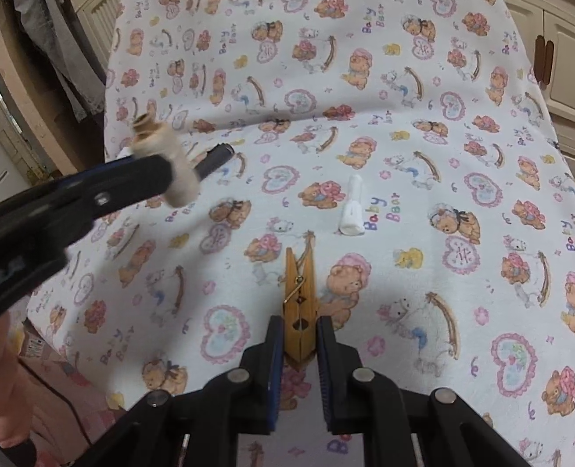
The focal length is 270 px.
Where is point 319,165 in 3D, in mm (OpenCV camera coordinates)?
(26, -57, 219)

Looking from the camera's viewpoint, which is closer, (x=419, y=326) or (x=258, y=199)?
(x=419, y=326)

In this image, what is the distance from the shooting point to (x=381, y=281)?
143mm

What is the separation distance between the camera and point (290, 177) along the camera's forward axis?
8.53 inches

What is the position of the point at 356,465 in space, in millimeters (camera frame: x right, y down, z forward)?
(30, 104, 85)

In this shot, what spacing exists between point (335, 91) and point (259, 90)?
3.12 inches

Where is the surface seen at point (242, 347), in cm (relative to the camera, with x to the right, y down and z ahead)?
(-2.5, 6.2, 13.6)

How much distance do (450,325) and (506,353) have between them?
0.126 feet

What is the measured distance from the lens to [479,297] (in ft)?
0.392

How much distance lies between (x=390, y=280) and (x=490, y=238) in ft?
0.258

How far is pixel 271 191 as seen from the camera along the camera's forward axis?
21.1 cm

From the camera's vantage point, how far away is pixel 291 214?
19.0 cm

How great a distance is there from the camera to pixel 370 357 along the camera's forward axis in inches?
4.64

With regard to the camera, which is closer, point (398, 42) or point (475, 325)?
point (475, 325)

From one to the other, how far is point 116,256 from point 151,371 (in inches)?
4.82

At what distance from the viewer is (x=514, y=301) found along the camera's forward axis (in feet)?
0.363

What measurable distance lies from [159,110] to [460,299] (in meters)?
0.445

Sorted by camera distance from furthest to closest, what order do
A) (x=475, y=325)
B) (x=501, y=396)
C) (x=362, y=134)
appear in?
(x=362, y=134) → (x=475, y=325) → (x=501, y=396)

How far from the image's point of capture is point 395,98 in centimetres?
23.6

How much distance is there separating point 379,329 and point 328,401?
6.8 centimetres

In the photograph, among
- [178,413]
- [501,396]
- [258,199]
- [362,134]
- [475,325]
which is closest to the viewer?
[178,413]

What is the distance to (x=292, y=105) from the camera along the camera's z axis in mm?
259

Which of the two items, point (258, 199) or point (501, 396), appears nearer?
point (501, 396)
